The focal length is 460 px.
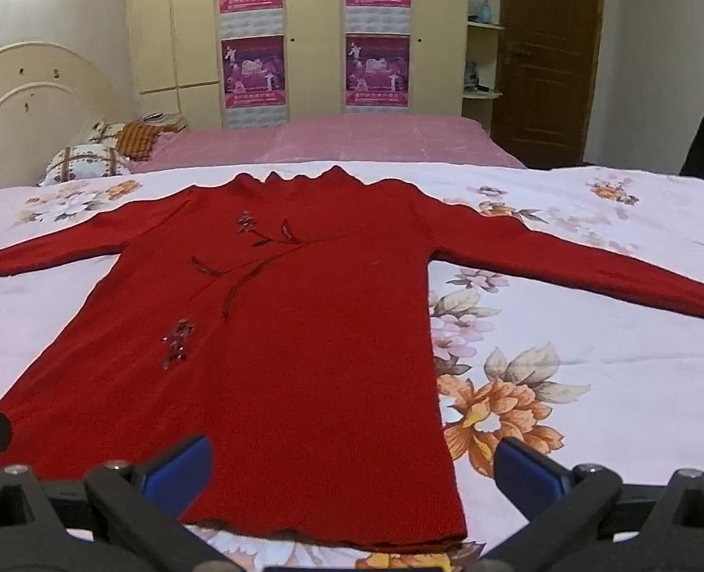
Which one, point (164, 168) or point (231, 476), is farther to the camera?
point (164, 168)

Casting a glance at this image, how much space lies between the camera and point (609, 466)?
251mm

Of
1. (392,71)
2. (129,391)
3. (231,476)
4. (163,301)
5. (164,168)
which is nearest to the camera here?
(231,476)

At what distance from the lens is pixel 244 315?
1.282 feet

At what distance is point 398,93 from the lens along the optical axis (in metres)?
2.80

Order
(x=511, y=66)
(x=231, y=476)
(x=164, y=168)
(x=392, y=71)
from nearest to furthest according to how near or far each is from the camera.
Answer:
(x=231, y=476)
(x=164, y=168)
(x=392, y=71)
(x=511, y=66)

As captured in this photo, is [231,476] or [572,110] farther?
[572,110]

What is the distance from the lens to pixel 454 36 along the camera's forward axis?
2602mm

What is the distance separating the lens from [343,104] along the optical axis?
2.83m

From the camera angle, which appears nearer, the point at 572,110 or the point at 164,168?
the point at 164,168

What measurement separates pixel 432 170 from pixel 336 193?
0.20 m

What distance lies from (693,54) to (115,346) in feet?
10.60

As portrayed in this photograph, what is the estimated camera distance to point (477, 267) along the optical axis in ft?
1.55

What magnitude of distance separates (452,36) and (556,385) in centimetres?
286.5

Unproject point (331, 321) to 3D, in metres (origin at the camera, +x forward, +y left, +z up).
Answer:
(0.382, 0.017, -0.029)

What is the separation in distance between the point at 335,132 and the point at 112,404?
70.05 inches

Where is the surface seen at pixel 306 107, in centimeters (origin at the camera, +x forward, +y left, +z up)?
(283.2, 29.1, 114.5)

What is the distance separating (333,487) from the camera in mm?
243

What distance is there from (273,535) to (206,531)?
0.04 metres

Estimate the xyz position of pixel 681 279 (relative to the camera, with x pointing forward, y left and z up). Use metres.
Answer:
(0.436, -0.374, 0.018)

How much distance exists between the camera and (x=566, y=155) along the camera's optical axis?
3.51m

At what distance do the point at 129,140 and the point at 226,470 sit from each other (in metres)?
2.17

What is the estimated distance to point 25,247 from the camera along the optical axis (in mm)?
542
